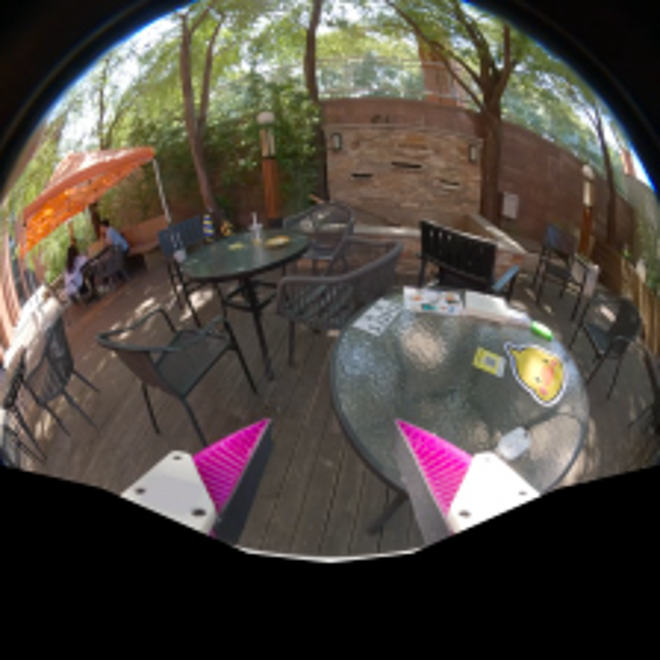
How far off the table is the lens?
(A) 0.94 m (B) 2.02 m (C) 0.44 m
C

